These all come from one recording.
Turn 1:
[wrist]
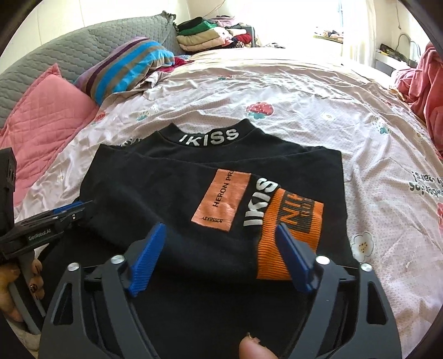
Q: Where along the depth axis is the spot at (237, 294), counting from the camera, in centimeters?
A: 11.0 cm
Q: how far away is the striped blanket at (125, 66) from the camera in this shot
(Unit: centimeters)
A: 54.9 cm
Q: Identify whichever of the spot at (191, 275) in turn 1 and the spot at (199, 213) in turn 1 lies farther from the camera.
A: the spot at (199, 213) in turn 1
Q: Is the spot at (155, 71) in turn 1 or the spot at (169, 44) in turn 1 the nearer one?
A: the spot at (155, 71) in turn 1
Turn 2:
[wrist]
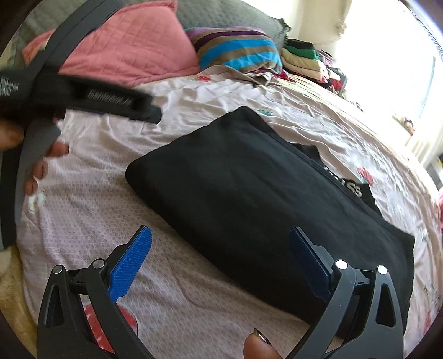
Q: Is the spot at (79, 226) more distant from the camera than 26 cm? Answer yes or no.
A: no
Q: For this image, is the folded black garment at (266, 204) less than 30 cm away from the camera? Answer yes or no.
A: yes
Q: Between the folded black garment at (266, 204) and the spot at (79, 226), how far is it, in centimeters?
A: 17.4 cm
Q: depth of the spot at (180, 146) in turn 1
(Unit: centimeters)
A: 25.0 cm
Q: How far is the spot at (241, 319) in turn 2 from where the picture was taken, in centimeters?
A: 9.3 cm
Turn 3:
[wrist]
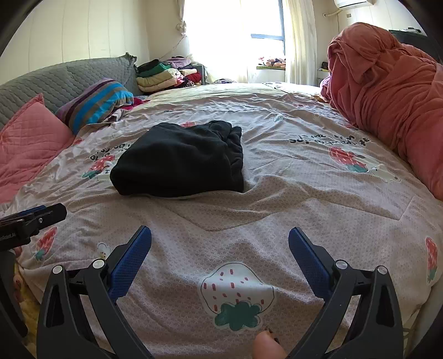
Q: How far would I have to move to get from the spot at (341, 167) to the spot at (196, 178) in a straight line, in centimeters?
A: 25.7 cm
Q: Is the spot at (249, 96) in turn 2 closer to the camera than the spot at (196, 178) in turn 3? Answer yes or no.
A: no
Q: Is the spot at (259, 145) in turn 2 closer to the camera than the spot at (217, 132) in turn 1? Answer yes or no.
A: yes
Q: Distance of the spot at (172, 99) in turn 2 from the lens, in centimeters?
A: 32.0 cm
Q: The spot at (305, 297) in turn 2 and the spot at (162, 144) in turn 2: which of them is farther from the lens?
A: the spot at (162, 144) in turn 2
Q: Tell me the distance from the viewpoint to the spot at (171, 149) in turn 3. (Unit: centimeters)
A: 22.9 cm
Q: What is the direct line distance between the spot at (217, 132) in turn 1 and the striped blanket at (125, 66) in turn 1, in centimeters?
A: 69.6 cm
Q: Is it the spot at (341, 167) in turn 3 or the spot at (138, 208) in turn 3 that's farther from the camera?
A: the spot at (341, 167) in turn 3
